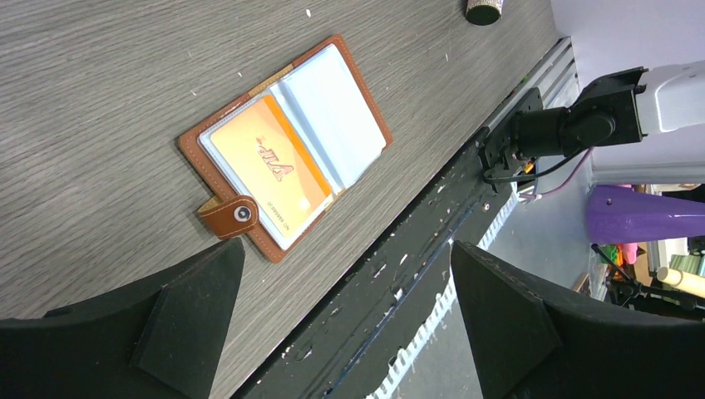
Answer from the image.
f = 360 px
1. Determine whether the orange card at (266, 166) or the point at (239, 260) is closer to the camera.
the point at (239, 260)
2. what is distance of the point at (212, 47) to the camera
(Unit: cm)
22.5 cm
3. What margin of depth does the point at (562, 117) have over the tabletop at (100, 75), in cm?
25.1 cm
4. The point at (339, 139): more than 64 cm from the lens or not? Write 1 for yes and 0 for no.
0
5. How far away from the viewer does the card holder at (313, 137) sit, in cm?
26.5 cm
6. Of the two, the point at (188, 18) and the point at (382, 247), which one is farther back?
the point at (382, 247)
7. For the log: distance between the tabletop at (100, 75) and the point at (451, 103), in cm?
33.0 cm
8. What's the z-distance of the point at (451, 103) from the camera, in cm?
40.5 cm
